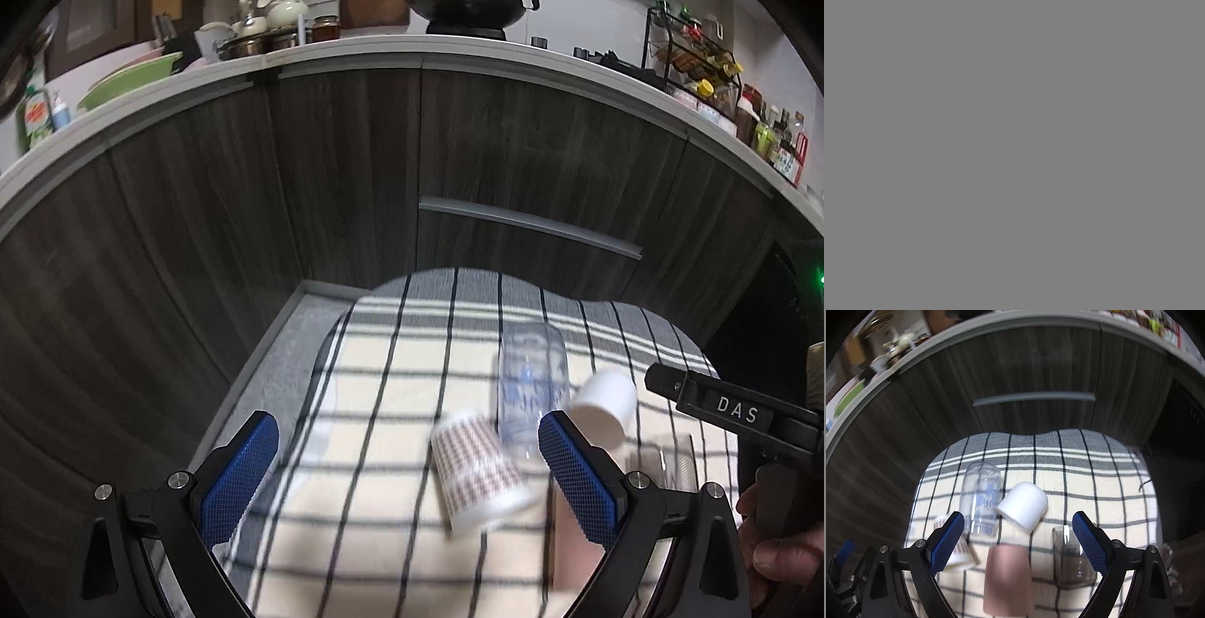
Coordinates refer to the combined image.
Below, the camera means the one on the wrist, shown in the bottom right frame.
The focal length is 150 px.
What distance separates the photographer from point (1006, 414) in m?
0.702

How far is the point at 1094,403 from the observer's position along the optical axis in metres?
0.564

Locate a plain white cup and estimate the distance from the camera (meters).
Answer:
(1022,504), 0.202 meters

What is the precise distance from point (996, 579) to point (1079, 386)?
0.693m

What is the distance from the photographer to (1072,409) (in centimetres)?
61.9

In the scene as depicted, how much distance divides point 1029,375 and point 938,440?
29.71 inches

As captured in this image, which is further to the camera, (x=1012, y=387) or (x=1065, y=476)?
(x=1012, y=387)

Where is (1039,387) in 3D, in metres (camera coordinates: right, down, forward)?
(0.094, -0.373, 0.550)

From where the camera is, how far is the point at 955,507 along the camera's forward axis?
0.290 m

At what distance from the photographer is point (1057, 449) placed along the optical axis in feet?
1.068

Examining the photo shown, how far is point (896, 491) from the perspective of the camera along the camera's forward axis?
0.572 metres

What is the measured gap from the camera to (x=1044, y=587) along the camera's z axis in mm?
183

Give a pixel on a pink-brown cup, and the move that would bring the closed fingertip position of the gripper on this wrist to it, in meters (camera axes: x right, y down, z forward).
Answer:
(1008, 580), offset (-0.013, 0.101, 0.021)

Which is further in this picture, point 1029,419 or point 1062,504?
point 1029,419

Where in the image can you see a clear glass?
[1072,557]

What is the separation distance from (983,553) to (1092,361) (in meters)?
0.706

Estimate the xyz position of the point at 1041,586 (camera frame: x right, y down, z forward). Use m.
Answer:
(0.040, 0.188, 0.184)

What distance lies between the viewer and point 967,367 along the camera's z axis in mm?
480

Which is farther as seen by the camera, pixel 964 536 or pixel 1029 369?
pixel 1029 369

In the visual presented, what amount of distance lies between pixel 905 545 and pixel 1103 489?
48.1 cm
